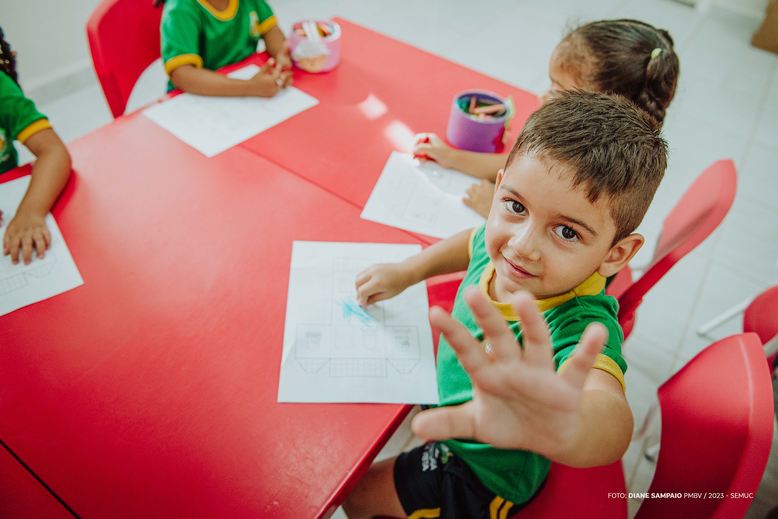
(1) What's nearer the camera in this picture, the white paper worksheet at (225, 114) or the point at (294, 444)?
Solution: the point at (294, 444)
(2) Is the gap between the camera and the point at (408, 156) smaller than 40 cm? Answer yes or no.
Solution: no
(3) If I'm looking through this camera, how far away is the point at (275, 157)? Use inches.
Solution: approximately 34 in
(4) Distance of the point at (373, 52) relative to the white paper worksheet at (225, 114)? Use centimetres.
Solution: approximately 38 cm
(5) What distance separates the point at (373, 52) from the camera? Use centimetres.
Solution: approximately 114 cm
